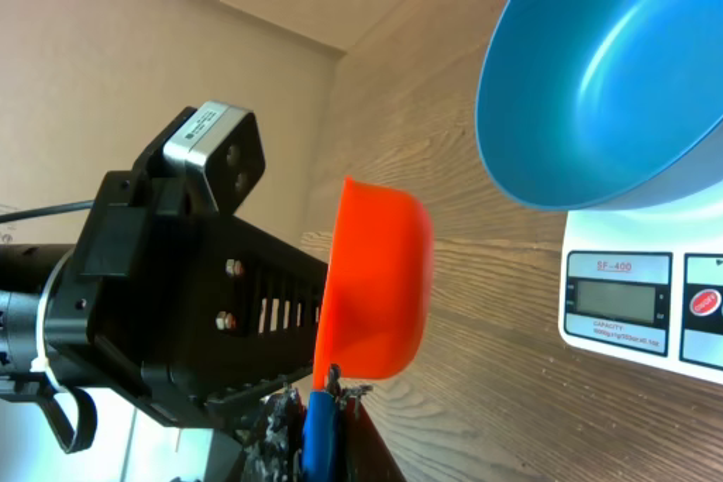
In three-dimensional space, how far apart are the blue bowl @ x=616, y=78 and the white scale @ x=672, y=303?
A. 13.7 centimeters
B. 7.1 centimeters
A
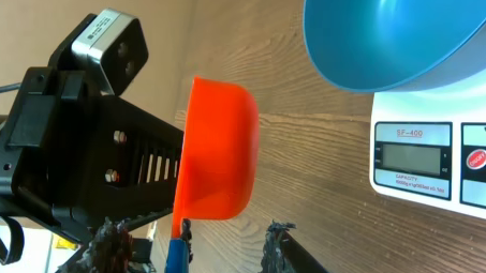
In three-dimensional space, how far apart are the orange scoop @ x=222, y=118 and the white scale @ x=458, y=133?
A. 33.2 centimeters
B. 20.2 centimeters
B
